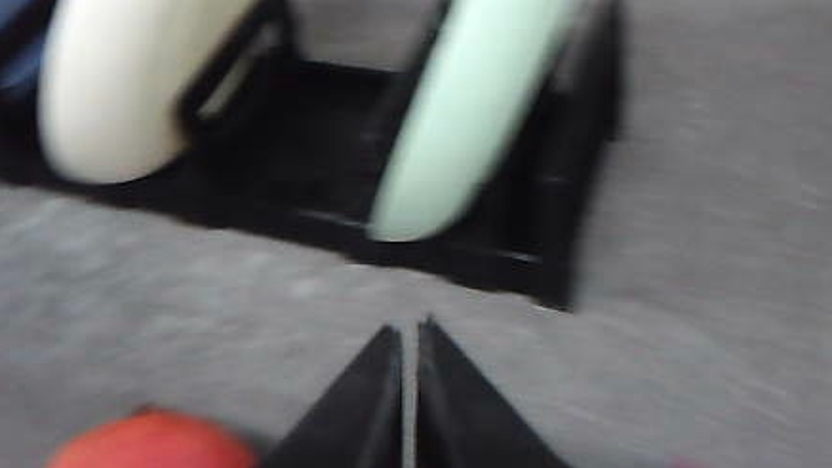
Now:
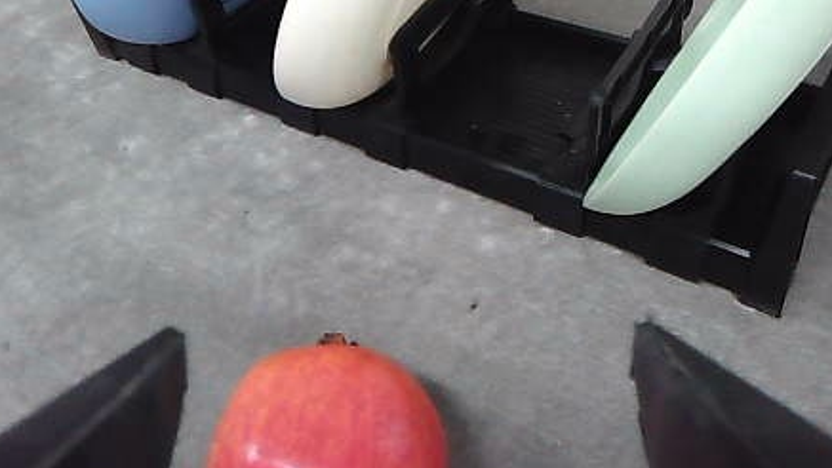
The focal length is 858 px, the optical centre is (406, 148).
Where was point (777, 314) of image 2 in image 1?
[569, 310]
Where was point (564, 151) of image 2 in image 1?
[364, 188]
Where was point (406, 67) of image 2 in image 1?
[199, 130]
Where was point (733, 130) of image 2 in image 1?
[476, 149]
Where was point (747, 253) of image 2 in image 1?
[531, 258]
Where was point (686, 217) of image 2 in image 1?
[474, 234]
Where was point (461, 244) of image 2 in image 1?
[276, 294]
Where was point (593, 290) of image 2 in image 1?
[402, 315]
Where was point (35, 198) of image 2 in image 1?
out of view
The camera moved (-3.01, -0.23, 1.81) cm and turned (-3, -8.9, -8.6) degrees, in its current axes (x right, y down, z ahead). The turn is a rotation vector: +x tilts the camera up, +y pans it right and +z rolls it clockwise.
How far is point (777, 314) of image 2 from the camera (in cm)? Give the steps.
In image 1: (569, 310)
Lens distortion: small
With the camera's turn undone = (569, 310) rotated by (3, 8.9, 8.6) degrees = (686, 303)
Shift in x = 686 − 777 = -91 px
Pixels from centre = 686 − 406 = 280 px
Depth = (focal length × move right − pixels from centre × move ahead) / shift = (858 × (-3.01) − 280 × 1.81) / (-91) = (-2582.58 − 506.8) / (-91) = -3089.38 / (-91) = 33.9 cm
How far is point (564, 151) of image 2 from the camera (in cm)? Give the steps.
In image 1: (364, 188)
Lens distortion: small
With the camera's turn undone = (364, 188) rotated by (3, 8.9, 8.6) degrees = (495, 146)
Shift in x = 495 − 564 = -69 px
Pixels from centre = 495 − 406 = 89 px
Depth = (focal length × move right − pixels from centre × move ahead) / shift = (858 × (-3.01) − 89 × 1.81) / (-69) = (-2582.58 − 161.09) / (-69) = -2743.67 / (-69) = 39.8 cm
